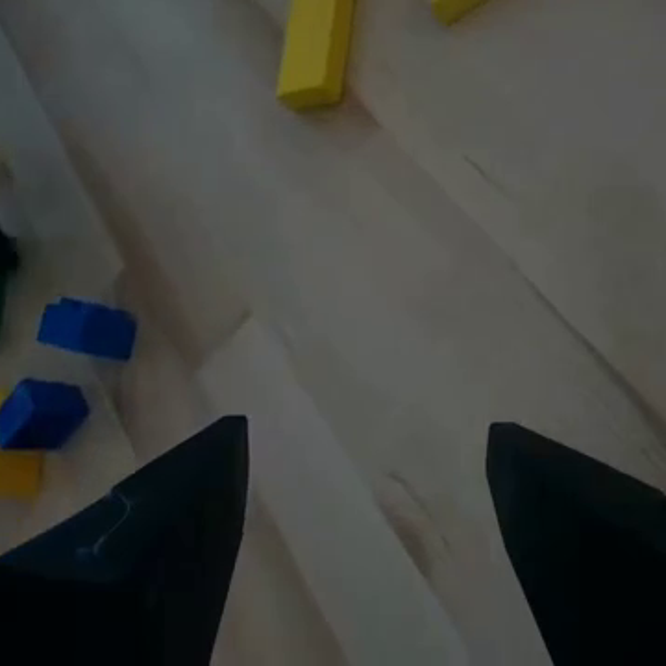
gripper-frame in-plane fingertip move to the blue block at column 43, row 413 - left: 14.4 cm / down: 8.1 cm
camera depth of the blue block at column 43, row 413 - 28.8 cm
